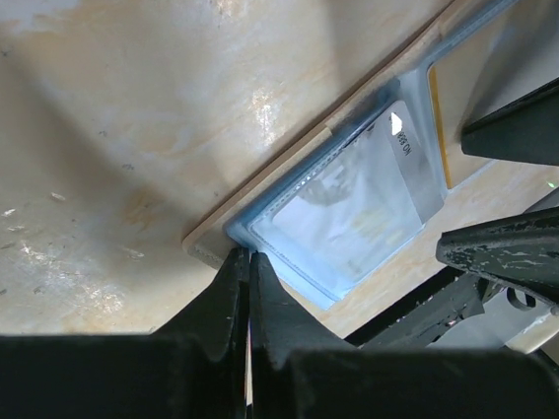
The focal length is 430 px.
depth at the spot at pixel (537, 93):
14.8 cm
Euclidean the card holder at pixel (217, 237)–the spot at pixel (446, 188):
11.6 cm
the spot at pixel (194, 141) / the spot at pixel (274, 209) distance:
4.0 cm
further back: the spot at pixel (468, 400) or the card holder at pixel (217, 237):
the card holder at pixel (217, 237)
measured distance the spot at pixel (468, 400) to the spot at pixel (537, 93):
14.7 cm
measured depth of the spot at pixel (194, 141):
10.9 cm
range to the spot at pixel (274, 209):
13.8 cm
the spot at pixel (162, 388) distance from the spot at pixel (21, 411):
1.0 cm
